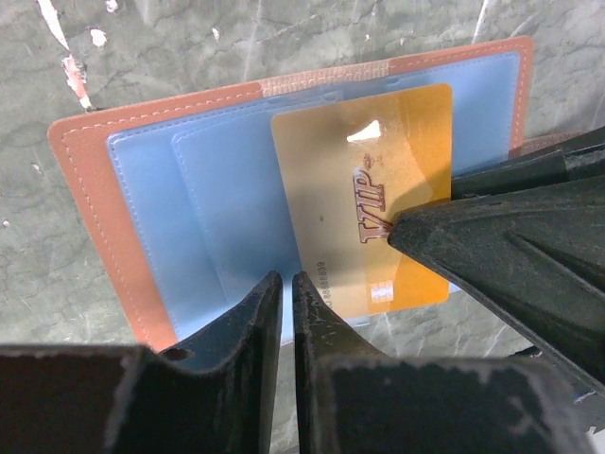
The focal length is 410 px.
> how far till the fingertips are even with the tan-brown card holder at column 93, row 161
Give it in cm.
0.9 cm
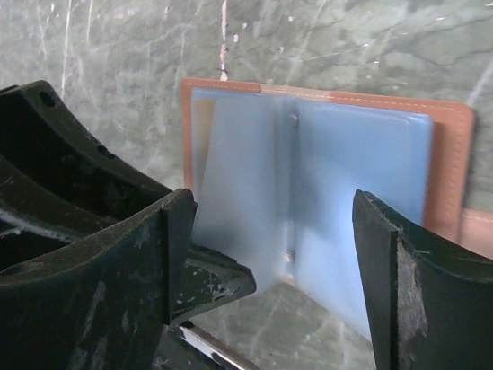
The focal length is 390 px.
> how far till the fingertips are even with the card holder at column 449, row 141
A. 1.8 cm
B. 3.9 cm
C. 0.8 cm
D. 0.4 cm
A
